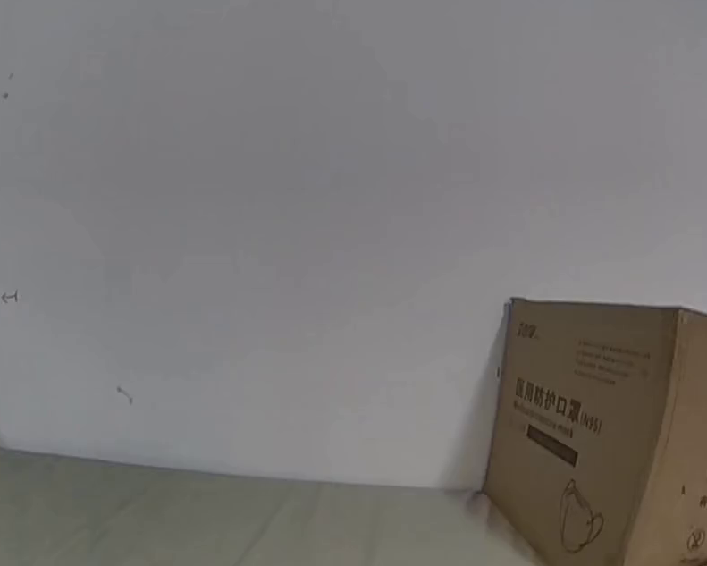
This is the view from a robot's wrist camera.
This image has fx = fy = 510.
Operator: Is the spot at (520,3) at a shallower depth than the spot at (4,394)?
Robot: no
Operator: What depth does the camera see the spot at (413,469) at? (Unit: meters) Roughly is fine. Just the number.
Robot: 1.2
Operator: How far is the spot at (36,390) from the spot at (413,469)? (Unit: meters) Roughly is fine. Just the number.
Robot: 1.0
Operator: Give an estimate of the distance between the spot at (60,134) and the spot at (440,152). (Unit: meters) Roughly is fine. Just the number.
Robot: 1.0
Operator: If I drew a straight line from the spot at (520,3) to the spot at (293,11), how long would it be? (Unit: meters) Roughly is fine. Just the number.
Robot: 0.6
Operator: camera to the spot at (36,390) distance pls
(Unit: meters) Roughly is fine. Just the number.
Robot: 1.1
